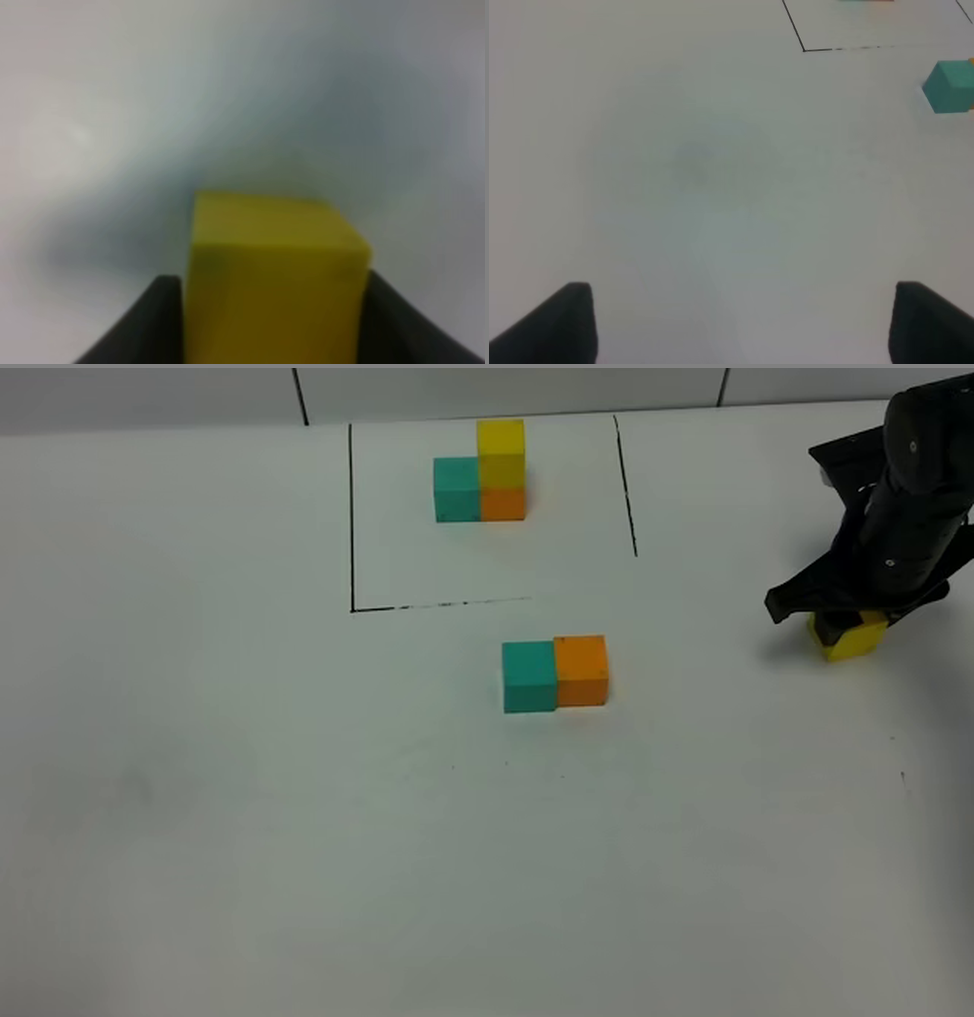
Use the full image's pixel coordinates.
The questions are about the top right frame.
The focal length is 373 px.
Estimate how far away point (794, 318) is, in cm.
30.5
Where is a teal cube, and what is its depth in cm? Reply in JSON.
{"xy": [950, 86], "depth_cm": 42.1}
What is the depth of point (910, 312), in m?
0.091
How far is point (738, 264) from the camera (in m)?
0.328
